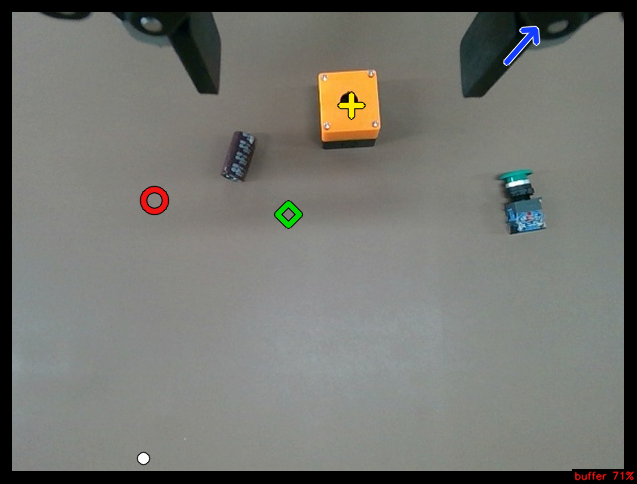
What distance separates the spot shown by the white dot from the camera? Around 515 mm.
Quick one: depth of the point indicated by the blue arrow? Close to 111 mm.
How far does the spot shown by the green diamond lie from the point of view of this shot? Approximately 550 mm.
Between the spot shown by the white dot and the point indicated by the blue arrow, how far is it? Somewhere around 592 mm.
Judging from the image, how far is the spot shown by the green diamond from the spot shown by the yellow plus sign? They're about 161 mm apart.
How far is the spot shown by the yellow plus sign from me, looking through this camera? It's about 514 mm away.
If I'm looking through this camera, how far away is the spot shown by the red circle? Estimated at 557 mm.
